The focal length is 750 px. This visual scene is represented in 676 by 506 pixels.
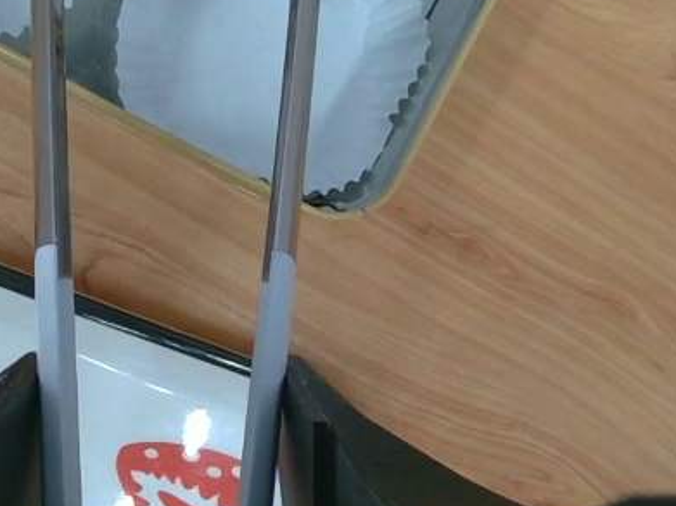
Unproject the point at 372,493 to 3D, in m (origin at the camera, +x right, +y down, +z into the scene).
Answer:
(0.003, 0.025, 0.078)

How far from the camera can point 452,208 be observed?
0.28 meters

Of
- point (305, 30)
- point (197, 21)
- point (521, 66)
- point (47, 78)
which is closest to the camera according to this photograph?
point (47, 78)

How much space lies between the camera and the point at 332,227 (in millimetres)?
264

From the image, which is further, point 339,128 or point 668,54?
point 668,54

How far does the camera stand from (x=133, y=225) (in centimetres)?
24.4

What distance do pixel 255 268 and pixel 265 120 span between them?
5.1cm

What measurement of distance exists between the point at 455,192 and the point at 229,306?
90mm

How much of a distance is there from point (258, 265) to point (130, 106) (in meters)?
0.07

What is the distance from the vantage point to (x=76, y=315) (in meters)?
0.23

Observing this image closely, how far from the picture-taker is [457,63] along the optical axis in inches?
8.08

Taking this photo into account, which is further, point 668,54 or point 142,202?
point 668,54

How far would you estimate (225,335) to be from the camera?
0.849 feet

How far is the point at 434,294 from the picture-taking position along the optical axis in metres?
0.28

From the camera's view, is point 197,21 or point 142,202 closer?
point 197,21

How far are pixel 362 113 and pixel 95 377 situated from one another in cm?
12.4

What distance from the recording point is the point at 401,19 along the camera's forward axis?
0.23 metres

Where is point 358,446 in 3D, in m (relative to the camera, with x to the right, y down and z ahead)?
(0.002, 0.024, 0.095)

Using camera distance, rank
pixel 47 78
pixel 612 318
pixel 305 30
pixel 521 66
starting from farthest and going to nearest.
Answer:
pixel 612 318 → pixel 521 66 → pixel 305 30 → pixel 47 78

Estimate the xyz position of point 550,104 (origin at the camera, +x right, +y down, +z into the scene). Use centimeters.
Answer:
(7.2, -5.2, 28.1)

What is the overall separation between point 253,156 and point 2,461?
0.534ft

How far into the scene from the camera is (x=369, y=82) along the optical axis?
0.24 m

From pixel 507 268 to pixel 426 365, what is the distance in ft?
0.15
